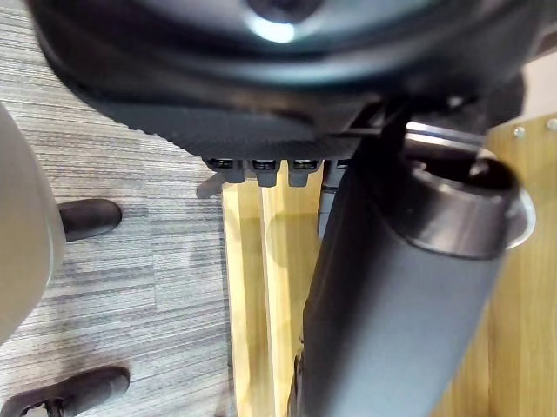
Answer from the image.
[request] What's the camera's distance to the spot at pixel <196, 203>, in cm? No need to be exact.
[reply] 55 cm
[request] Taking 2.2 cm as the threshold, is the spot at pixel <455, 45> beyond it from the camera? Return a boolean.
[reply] true
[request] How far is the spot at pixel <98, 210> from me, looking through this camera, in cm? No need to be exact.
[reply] 45 cm
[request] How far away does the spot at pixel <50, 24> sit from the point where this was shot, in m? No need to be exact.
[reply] 0.04 m
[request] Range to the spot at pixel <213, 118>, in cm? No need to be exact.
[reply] 5 cm
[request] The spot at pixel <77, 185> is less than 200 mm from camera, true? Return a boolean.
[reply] false
